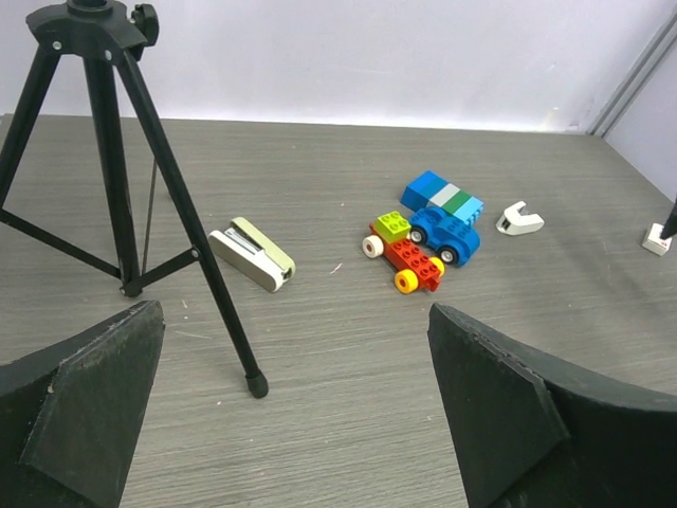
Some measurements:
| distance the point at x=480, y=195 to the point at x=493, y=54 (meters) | 0.271 |
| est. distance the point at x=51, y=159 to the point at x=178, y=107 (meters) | 0.216 |
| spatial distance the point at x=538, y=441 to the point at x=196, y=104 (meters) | 0.747 |
